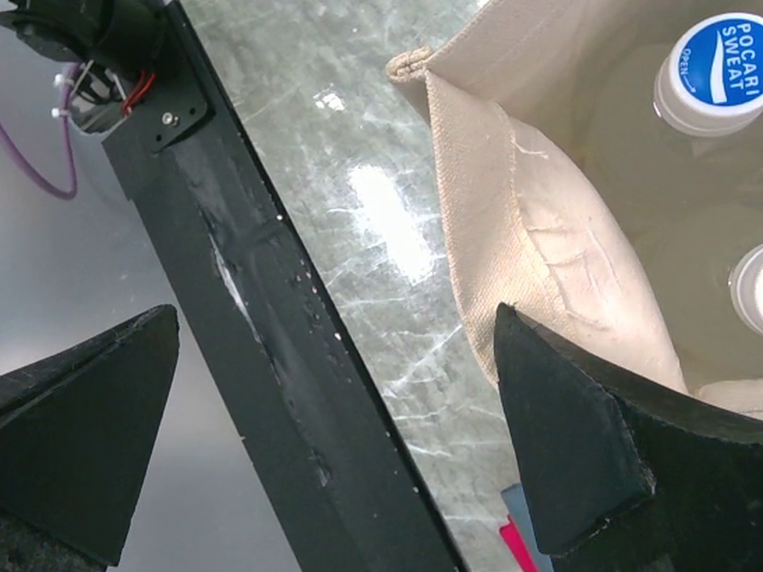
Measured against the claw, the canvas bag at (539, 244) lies right.
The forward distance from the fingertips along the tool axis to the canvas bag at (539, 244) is 0.010 m.
